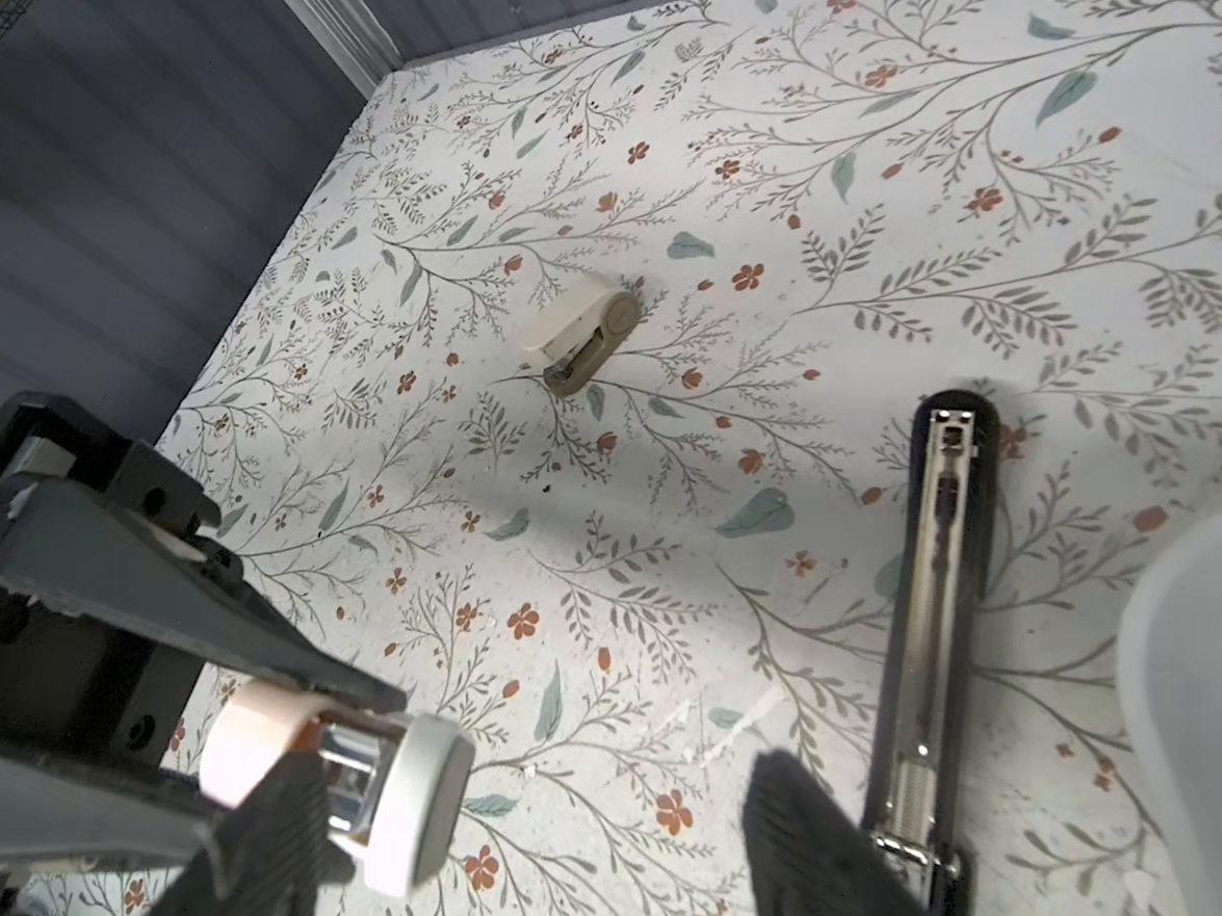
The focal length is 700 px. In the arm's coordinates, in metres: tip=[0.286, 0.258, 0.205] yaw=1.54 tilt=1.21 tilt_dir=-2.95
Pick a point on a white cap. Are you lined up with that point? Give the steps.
White cap: at (415, 799)
Going straight down, the gripper lands at: (838, 904)
Error right in the picture ≈ -0.028 m
Error up in the picture ≈ 0.003 m
Picture right, in the arm's axes = (cos(yaw), sin(yaw)) = (cos(1.54), sin(1.54)) = (0.031, 1.000)
Picture up, in the arm's axes = (-sin(yaw), cos(yaw)) = (-1.000, 0.031)
Move = error right × picture right + error up × picture up = -0.028 × (0.031, 1.000) + 0.003 × (-1.000, 0.031) = (-0.004, -0.028) m
Target = tip + move = (0.286, 0.258) + (-0.004, -0.028) = (0.282, 0.230) m
Length of the move = √((-0.004)² + (-0.028)²) = 0.028 m
Lined up (within 0.02 m)? 0.028 ≥ 0.02, so no
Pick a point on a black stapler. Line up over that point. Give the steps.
Black stapler: at (940, 606)
Going straight down, the gripper lands at: (838, 904)
Error right in the picture ≈ 0.058 m
Error up in the picture ≈ 0.069 m
Picture right, in the arm's axes = (cos(yaw), sin(yaw)) = (cos(1.54), sin(1.54)) = (0.031, 1.000)
Picture up, in the arm's axes = (-sin(yaw), cos(yaw)) = (-1.000, 0.031)
Move = error right × picture right + error up × picture up = 0.058 × (0.031, 1.000) + 0.069 × (-1.000, 0.031) = (-0.067, 0.060) m
Target = tip + move = (0.286, 0.258) + (-0.067, 0.060) = (0.219, 0.318) m
Length of the move = √((-0.067)² + 0.060²) = 0.090 m
Lined up to begin with (within 0.02 m)? 0.090 ≥ 0.02, so no
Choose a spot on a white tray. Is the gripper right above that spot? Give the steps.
White tray: at (1195, 648)
Going straight down, the gripper lands at: (838, 904)
Error right in the picture ≈ 0.111 m
Error up in the picture ≈ 0.042 m
Picture right, in the arm's axes = (cos(yaw), sin(yaw)) = (cos(1.54), sin(1.54)) = (0.031, 1.000)
Picture up, in the arm's axes = (-sin(yaw), cos(yaw)) = (-1.000, 0.031)
Move = error right × picture right + error up × picture up = 0.111 × (0.031, 1.000) + 0.042 × (-1.000, 0.031) = (-0.039, 0.112) m
Target = tip + move = (0.286, 0.258) + (-0.039, 0.112) = (0.247, 0.370) m
Length of the move = √((-0.039)² + 0.112²) = 0.119 m
Lined up (within 0.02 m)? 0.119 ≥ 0.02, so no
